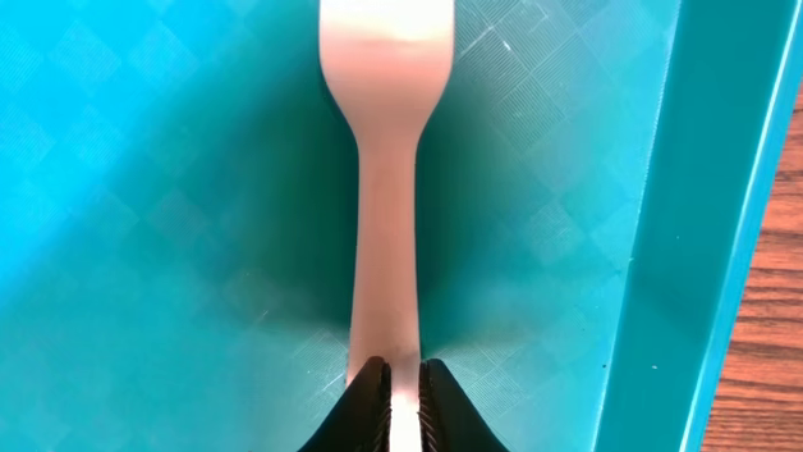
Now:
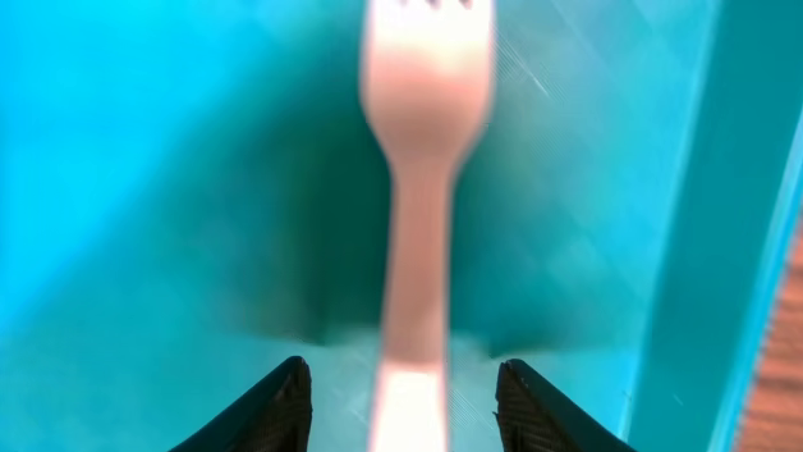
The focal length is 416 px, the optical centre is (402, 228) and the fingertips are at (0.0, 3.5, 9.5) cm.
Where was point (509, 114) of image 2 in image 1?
[479, 79]
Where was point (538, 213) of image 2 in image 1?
[510, 180]
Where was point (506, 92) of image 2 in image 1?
[475, 54]
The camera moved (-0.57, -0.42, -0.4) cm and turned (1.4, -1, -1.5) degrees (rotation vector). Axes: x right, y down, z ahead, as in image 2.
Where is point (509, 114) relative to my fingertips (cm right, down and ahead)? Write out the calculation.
Match in image 1: (479, 79)
Lens distortion: small
Corrected for the turn = (479, 79) rotated by (-1.4, 1, 1.5) degrees = (490, 92)
Disparity in y = 92 − 114 = -22 px
Pixels from centre = 92 − 228 = -136 px
Depth = (focal length × move down − pixels from centre × move ahead) / disparity = (416 × (-0.42) − (-136) × (-0.4)) / (-22) = (-174.72 − 54.4) / (-22) = -229.12 / (-22) = 10.4 cm
Right of the camera = (x − centre x) × depth / focal length = (509 − 402) × 10.4 / 416 = 2.7 cm
Down from the camera = (y − centre y) × depth / focal length = (114 − 228) × 10.4 / 416 = -2.9 cm
Offset = (right, down, depth) − fingertips = (2.7, -2.9, 10.4) − (0.0, 3.5, 9.5) = (2.7, -6.4, 0.9) cm
Between the fingers? no
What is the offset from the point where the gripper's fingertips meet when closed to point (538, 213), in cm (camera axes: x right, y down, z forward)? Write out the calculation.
Match in image 1: (510, 180)
Lens distortion: small
Corrected for the turn = (510, 180) rotated by (-1.4, 1, 1.5) degrees = (519, 193)
Disparity in y = 193 − 213 = -20 px
Pixels from centre = 193 − 228 = -35 px
Depth = (focal length × move down − pixels from centre × move ahead) / disparity = (416 × (-0.42) − (-35) × (-0.4)) / (-20) = (-174.72 − 14) / (-20) = -188.72 / (-20) = 9.4 cm
Right of the camera = (x − centre x) × depth / focal length = (538 − 402) × 9.4 / 416 = 3.1 cm
Down from the camera = (y − centre y) × depth / focal length = (213 − 228) × 9.4 / 416 = -0.3 cm
Offset = (right, down, depth) − fingertips = (3.1, -0.3, 9.4) − (0.0, 3.5, 9.5) = (3.1, -3.8, -0.1) cm
Between the fingers? no
